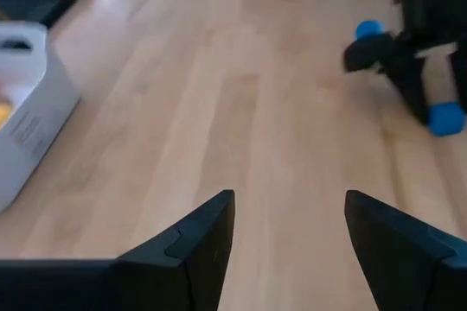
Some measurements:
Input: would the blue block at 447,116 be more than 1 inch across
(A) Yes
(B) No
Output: A
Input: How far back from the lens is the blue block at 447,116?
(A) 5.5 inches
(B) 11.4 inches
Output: B
